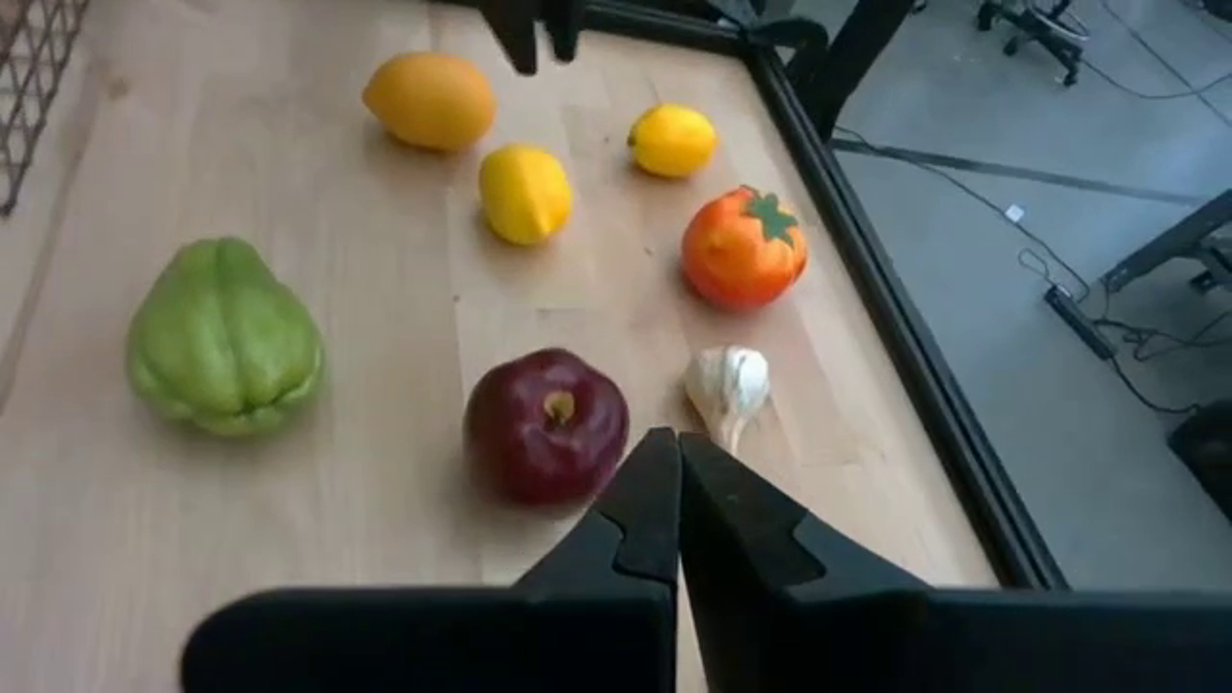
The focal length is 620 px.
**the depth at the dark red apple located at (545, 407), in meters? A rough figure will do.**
0.25 meters

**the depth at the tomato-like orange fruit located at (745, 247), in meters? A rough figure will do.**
0.38 meters

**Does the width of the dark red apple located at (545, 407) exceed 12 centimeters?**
no

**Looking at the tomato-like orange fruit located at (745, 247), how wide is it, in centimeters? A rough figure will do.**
8 centimeters

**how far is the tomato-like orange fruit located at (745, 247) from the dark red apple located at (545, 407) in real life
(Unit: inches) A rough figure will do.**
7 inches

